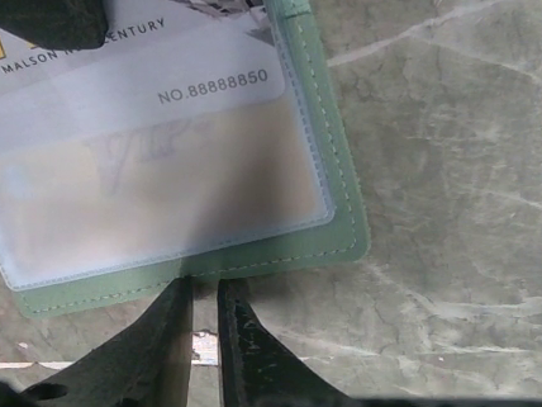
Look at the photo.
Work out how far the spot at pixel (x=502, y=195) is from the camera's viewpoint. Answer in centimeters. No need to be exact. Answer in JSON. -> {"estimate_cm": 13}
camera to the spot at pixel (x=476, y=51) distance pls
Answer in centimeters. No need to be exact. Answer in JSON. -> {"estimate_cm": 12}
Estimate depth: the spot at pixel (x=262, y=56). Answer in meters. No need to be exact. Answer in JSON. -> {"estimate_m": 0.12}
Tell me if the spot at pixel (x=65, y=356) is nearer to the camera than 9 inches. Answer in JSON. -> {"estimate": true}
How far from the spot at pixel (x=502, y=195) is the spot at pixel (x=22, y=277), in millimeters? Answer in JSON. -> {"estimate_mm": 128}
